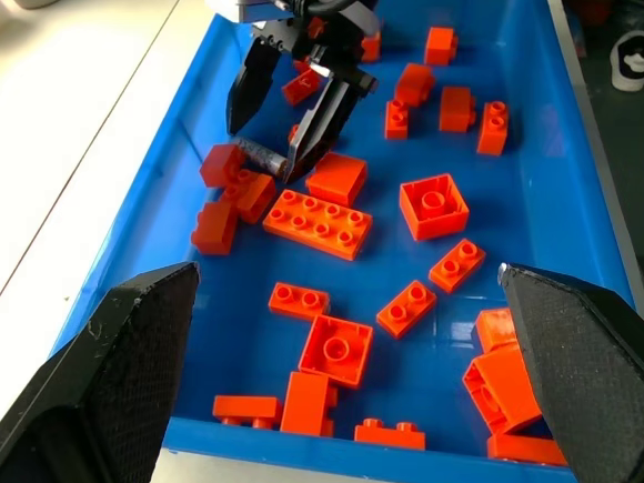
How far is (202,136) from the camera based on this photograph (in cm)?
27.5

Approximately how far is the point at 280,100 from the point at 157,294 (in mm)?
280

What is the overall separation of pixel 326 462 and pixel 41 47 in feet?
1.569

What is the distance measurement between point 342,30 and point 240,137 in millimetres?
100

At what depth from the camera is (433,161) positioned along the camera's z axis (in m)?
0.284

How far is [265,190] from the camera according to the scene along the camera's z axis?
266 millimetres

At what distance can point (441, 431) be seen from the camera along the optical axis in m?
0.195

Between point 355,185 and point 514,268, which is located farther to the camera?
point 355,185

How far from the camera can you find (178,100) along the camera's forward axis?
0.833 ft

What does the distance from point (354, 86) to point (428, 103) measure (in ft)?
0.306

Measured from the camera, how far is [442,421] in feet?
0.646

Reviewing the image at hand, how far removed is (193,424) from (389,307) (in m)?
0.107

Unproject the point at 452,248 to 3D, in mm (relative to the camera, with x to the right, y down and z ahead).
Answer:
(73, 4, 246)

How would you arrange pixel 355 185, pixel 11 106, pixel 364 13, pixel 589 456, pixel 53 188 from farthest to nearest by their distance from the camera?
pixel 11 106, pixel 53 188, pixel 355 185, pixel 364 13, pixel 589 456

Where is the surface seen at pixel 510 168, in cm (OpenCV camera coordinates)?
(11.8, -4.6, 27.6)

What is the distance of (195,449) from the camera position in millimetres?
152

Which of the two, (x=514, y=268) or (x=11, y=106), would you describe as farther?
(x=11, y=106)

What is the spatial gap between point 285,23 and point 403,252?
143 millimetres

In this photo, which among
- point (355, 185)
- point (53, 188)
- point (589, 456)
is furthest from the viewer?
point (53, 188)

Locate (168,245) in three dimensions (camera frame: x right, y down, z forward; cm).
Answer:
(-8.5, 0.3, 23.8)

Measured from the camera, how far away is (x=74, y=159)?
325 millimetres

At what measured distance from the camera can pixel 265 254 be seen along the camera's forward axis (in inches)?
10.00
